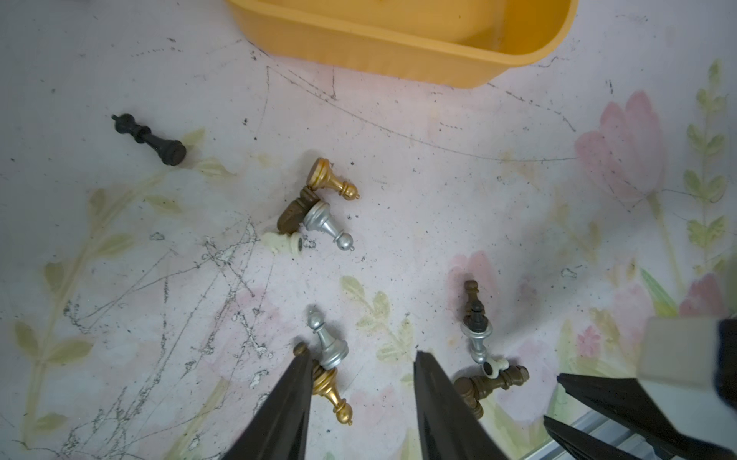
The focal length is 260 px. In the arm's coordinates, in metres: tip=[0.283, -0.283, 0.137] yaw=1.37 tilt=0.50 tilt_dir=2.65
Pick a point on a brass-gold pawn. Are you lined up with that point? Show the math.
Brass-gold pawn: pixel (323, 377)
Going straight down, the gripper lands at: (341, 290)
Offset right in the image ≈ -0.014 m
Offset up in the image ≈ -0.058 m
Image right, in the arm's axes = (cos(yaw), sin(yaw)) = (cos(1.37), sin(1.37)) = (0.199, 0.980)
Image up, in the arm's axes = (-sin(yaw), cos(yaw)) = (-0.980, 0.199)
Move = offset right × image right + offset up × image up = -0.014 × (0.199, 0.980) + (-0.058) × (-0.980, 0.199) = (0.054, -0.025) m
New position = tip + move = (0.283, -0.283) + (0.054, -0.025) = (0.337, -0.308) m
Distance to move = √(0.054² + (-0.025)²) = 0.060 m
Lined up (within 0.02 m)? 0.060 ≥ 0.02, so no
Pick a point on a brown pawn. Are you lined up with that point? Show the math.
Brown pawn: pixel (293, 216)
Going straight down, the gripper lands at: (341, 290)
Offset right in the image ≈ -0.036 m
Offset up in the image ≈ 0.057 m
Image right, in the arm's axes = (cos(yaw), sin(yaw)) = (cos(1.37), sin(1.37)) = (0.199, 0.980)
Image up, in the arm's axes = (-sin(yaw), cos(yaw)) = (-0.980, 0.199)
Move = offset right × image right + offset up × image up = -0.036 × (0.199, 0.980) + 0.057 × (-0.980, 0.199) = (-0.063, -0.024) m
New position = tip + move = (0.283, -0.283) + (-0.063, -0.024) = (0.220, -0.307) m
Distance to move = √((-0.063)² + (-0.024)²) = 0.067 m
Lined up (within 0.02 m)? 0.067 ≥ 0.02, so no
